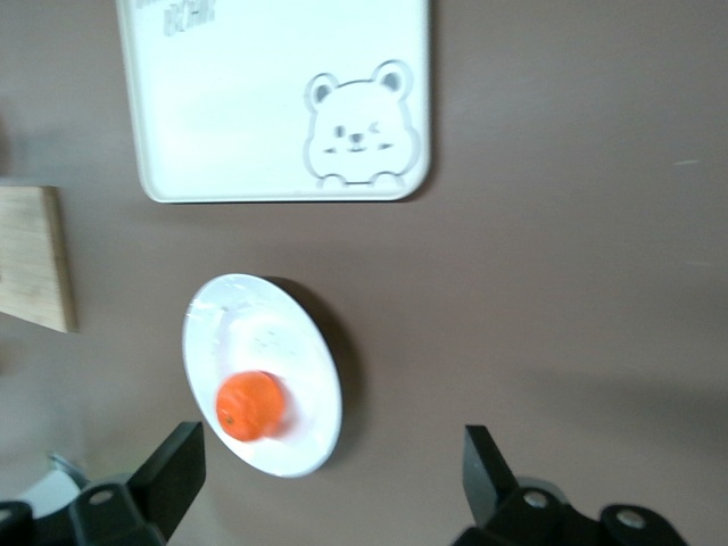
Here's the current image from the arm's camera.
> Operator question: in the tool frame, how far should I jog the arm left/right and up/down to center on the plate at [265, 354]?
10.0cm left; 6.7cm down
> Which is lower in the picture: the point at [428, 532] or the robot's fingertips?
the point at [428, 532]
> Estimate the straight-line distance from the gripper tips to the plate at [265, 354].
roughly 34.7cm
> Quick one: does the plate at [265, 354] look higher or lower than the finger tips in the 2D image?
higher
